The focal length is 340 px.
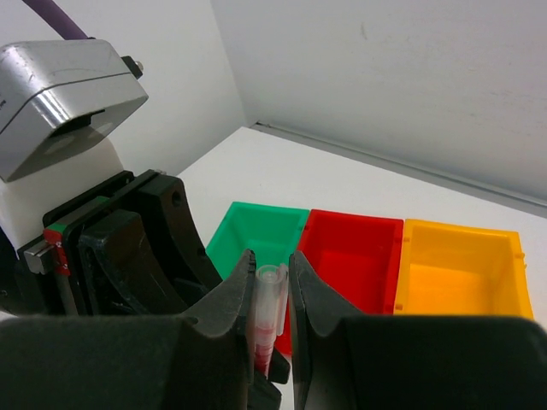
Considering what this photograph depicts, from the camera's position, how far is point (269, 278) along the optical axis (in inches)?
4.89

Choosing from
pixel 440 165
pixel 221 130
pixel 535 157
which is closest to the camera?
pixel 535 157

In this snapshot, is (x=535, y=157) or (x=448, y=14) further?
(x=535, y=157)

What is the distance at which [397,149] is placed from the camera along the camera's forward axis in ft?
2.120

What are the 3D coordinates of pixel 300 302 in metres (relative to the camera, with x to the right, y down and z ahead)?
(0.006, 0.025, 0.088)

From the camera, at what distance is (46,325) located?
0.035 m

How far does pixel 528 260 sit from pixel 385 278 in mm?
196

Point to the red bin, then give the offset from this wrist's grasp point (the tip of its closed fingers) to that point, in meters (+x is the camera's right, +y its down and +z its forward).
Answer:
(355, 248), offset (0.108, 0.033, 0.311)

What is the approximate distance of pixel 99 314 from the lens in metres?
0.130

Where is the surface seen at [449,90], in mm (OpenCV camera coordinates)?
(264, -181, 513)

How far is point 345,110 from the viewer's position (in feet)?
2.206

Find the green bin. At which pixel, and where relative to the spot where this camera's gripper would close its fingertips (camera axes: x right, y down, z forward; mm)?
[267, 232], offset (-14, 15, 362)

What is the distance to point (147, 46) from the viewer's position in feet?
2.185

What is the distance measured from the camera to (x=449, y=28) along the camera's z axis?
18.13 inches

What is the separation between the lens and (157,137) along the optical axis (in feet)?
2.473

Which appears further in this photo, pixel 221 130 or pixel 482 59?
pixel 221 130

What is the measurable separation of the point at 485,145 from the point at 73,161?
57.5cm

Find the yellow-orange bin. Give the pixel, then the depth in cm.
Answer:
(457, 273), 42.2 cm

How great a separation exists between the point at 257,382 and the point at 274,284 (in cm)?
6.2

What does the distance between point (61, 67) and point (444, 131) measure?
22.95 inches
